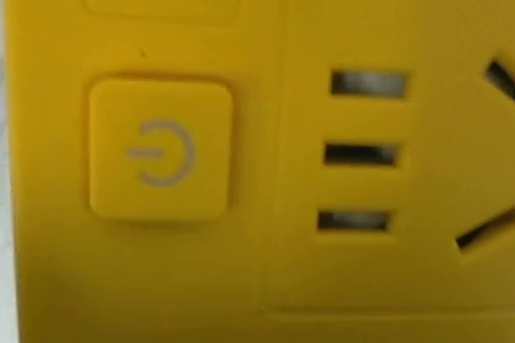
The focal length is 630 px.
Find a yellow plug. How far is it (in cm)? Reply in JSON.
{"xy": [319, 102], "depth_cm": 5.3}
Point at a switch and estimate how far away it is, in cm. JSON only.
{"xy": [157, 133], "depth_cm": 5.3}
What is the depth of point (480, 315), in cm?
6.2
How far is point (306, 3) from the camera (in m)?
0.051
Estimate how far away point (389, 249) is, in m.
0.058
